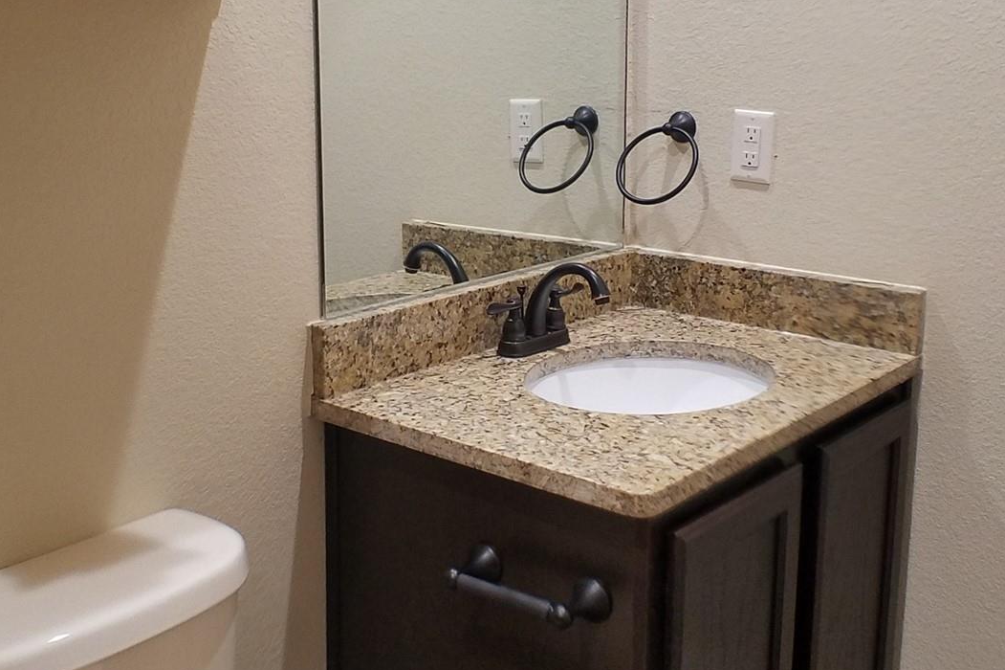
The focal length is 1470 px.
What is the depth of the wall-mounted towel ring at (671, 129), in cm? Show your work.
Edge pixels: (673, 112), (673, 198)
True size ≈ 14.6 cm
Size in pixels = 198 − 112 = 86 px
Depth = focal length × true size / size in pixels = 1470 × 14.6 / 86 = 249.6 cm
